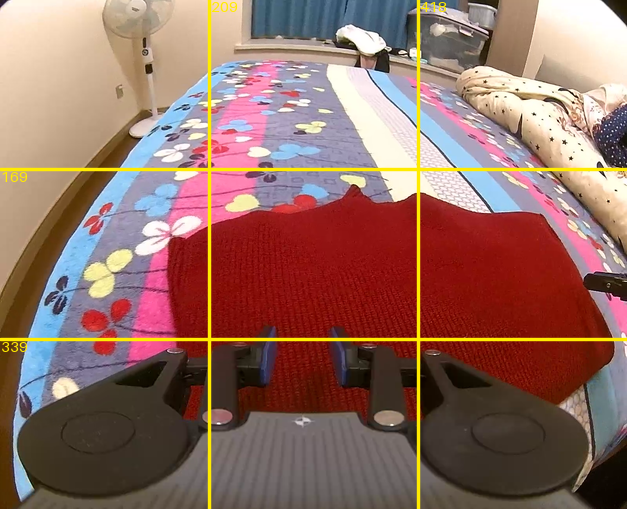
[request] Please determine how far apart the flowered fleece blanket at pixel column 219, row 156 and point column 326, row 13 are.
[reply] 2.38 m
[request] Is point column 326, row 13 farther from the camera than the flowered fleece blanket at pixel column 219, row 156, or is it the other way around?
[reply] point column 326, row 13
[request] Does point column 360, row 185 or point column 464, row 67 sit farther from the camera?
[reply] point column 464, row 67
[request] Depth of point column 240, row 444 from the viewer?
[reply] 0.05 m
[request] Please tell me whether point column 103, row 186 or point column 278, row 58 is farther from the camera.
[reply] point column 278, row 58
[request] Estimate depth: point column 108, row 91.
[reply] 1.27 m
